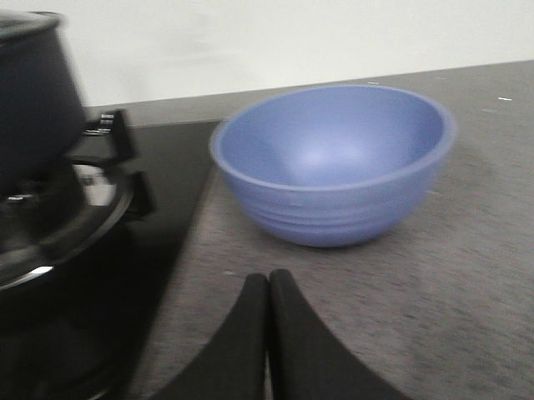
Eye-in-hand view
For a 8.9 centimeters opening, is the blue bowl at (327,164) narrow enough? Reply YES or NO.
NO

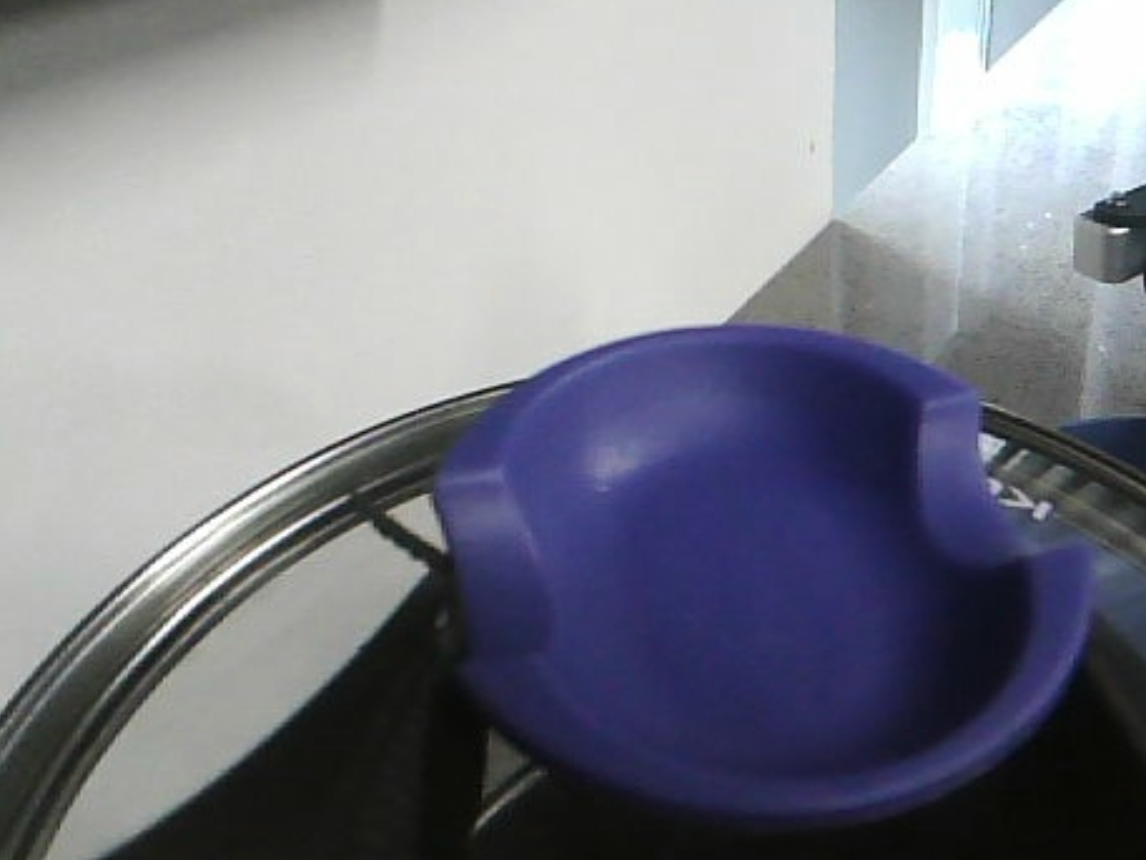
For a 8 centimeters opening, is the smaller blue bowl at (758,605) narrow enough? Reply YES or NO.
YES

